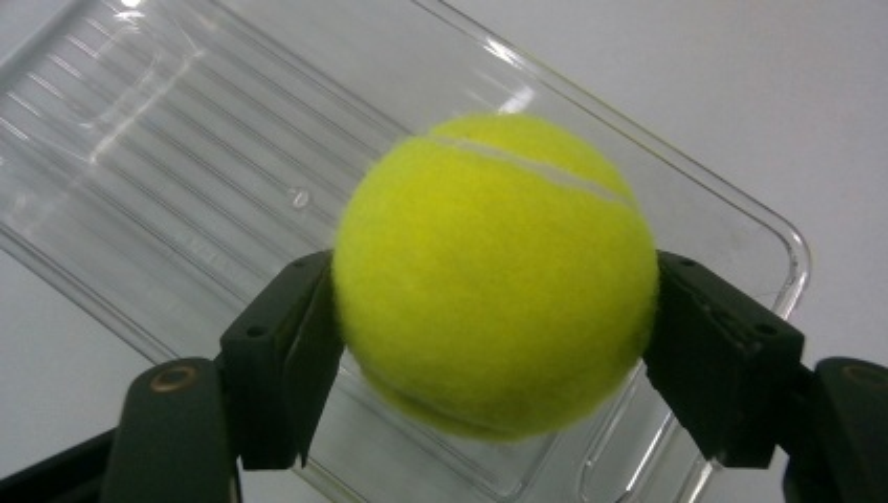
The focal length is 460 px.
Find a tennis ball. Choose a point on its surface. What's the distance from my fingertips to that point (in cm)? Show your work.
Where the fingertips would meet: pixel (482, 281), depth ≈ 11.4 cm
Tennis ball: pixel (495, 256), depth ≈ 7.5 cm
Forward = object depth - fingertip depth = 7.5 - 11.4 = -3.9 cm
Right of the fingertips ≈ -0.1 cm
Down from the fingertips ≈ -0.7 cm
Distance = sqrt(forward^2 + right^2 + down^2) = sqrt((-3.9)^2 + (-0.1)^2 + (-0.7)^2) = 4.0 cm
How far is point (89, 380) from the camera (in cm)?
15.6
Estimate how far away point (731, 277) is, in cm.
17.6
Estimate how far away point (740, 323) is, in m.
0.070
